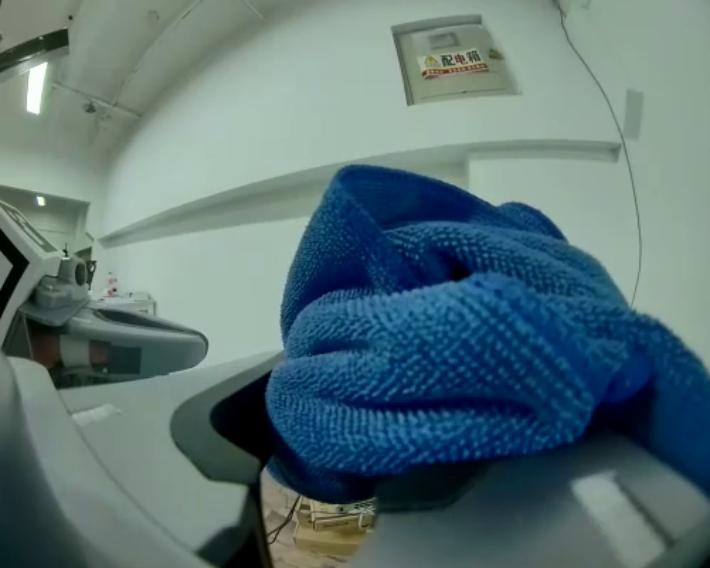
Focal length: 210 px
Between the spot at pixel column 192, row 282 and the spot at pixel column 254, row 231, the one more in the foreground is the spot at pixel column 254, row 231.
In the depth comparison of the spot at pixel column 193, row 94 and the spot at pixel column 391, row 74, the closer one is the spot at pixel column 391, row 74.
The distance between the camera and the spot at pixel column 286, row 237 comes out to 107 centimetres.
The scene depth at the spot at pixel column 281, row 133 is 86 centimetres.
